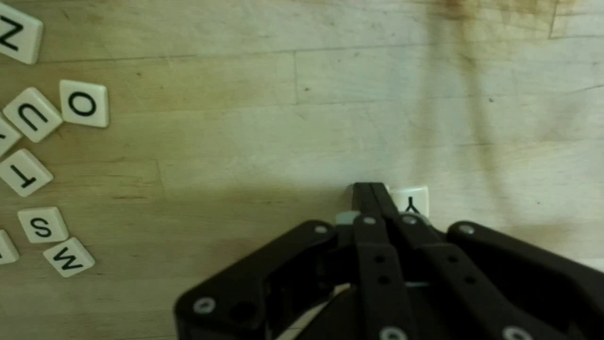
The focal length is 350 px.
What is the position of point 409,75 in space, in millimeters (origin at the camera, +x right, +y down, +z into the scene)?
(46, -42, 154)

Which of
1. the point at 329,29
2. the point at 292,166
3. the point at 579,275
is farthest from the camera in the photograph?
the point at 292,166

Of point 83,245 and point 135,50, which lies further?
point 83,245

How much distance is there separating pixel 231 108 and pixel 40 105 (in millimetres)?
83

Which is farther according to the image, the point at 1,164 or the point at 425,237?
the point at 1,164

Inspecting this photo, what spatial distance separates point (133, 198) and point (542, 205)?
0.688 feet

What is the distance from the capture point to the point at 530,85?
156mm

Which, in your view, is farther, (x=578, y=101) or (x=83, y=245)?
(x=83, y=245)

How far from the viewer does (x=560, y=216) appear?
0.599 ft

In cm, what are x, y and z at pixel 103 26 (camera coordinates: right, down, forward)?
(-8.4, -6.0, 14.4)

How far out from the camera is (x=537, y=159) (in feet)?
0.558

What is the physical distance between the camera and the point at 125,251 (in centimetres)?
18.7

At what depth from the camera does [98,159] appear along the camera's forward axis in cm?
16.7

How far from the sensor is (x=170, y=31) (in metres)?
0.145

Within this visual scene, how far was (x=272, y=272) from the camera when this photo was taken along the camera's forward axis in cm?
9.8

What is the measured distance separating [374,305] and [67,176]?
163 mm

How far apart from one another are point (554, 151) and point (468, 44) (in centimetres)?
7.1

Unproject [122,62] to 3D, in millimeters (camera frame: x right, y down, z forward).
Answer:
(-78, -47, 150)

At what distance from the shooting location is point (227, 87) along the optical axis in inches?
6.08

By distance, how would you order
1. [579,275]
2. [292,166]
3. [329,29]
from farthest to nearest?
[292,166]
[329,29]
[579,275]

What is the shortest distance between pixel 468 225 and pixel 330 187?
0.229ft

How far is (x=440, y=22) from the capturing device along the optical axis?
0.477 ft

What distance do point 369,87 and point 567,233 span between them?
13.7cm
